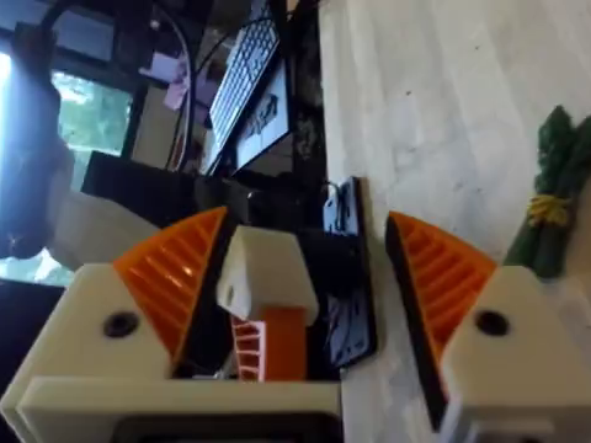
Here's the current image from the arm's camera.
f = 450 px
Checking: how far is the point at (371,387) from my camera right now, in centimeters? 40.6 cm
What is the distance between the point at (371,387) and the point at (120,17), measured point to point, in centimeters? 219.4 cm
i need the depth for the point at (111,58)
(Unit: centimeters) 225.3 cm
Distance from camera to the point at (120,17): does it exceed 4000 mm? no
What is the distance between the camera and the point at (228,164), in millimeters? 1253 mm
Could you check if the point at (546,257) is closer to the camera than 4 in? no
